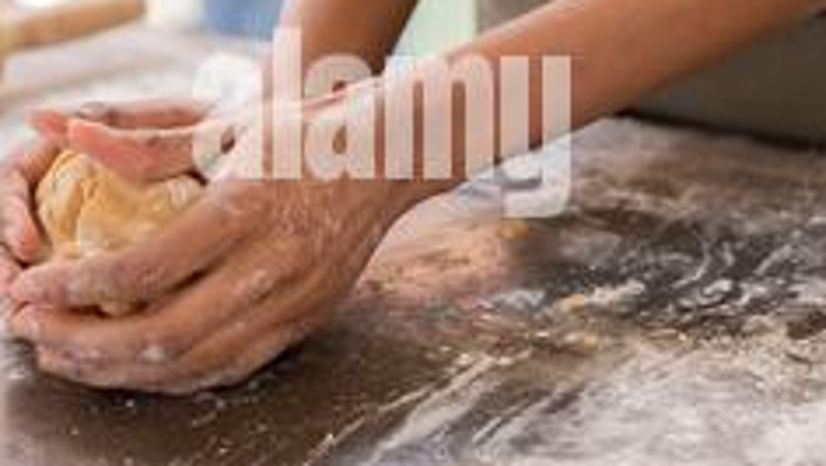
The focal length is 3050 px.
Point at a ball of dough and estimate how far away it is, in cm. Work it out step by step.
Pixel: (106, 208)
Endpoints: (36, 208), (197, 197)
Span in the image = √((197 - 36)² + (208 - 197)²) = 161 px
Physical span ≈ 7.5 cm
Distance from the camera = focal length × physical span / span in the image = 3050 × 7.5 / 161 = 142.1 cm
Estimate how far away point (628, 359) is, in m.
1.359
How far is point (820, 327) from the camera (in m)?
1.377
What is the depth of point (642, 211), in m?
1.544
